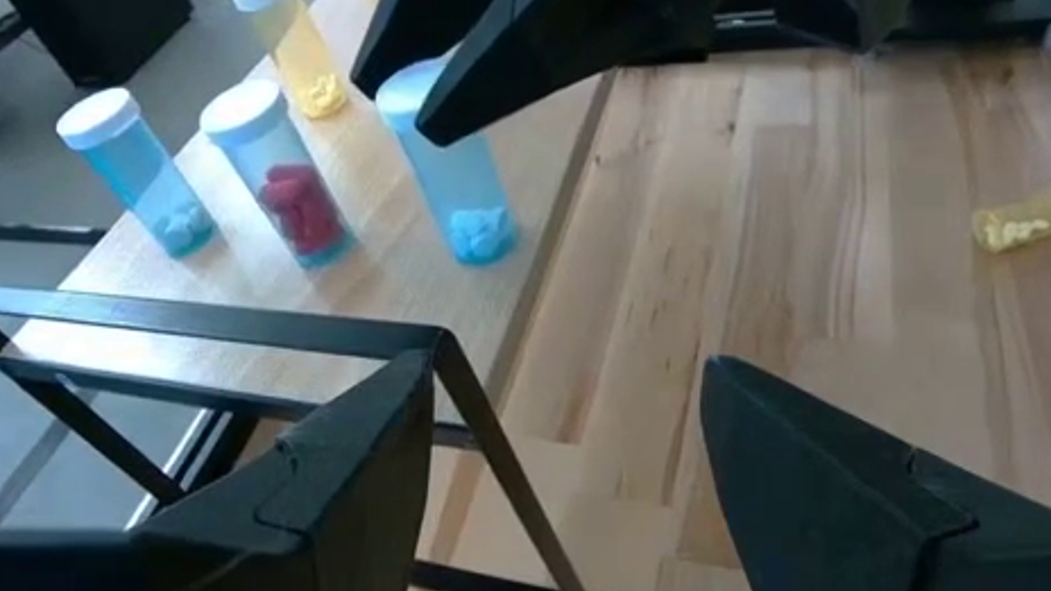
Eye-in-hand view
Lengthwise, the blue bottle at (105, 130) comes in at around 2.5 inches.
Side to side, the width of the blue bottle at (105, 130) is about 0.9 inches.
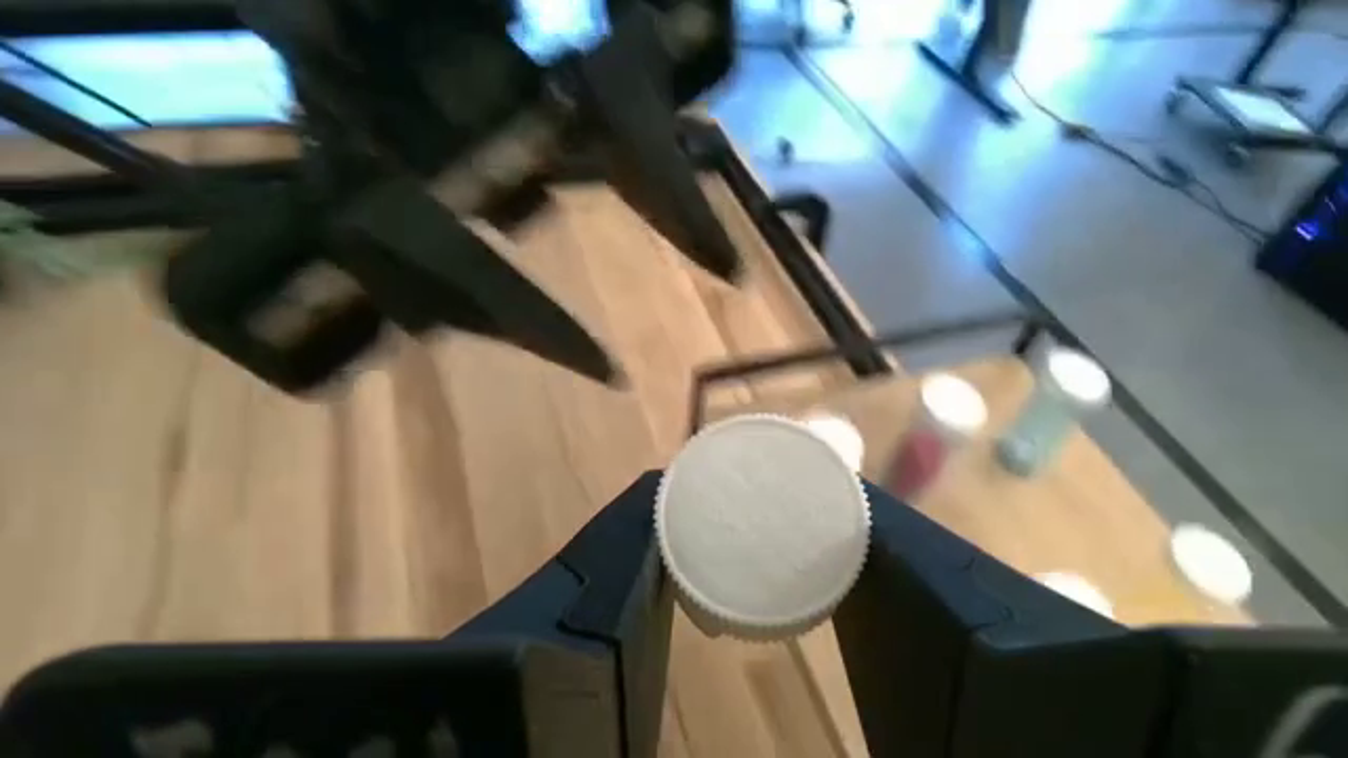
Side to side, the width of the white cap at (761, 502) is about 1.0 inches.
